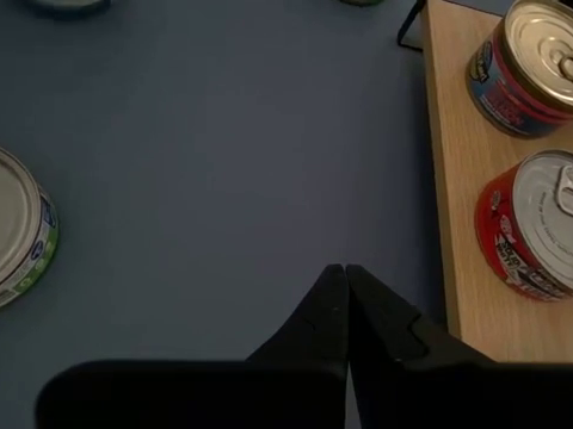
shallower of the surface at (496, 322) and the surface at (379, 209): The surface at (496, 322)
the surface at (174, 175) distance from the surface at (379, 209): 5.4 inches
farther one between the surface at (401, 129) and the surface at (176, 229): The surface at (401, 129)
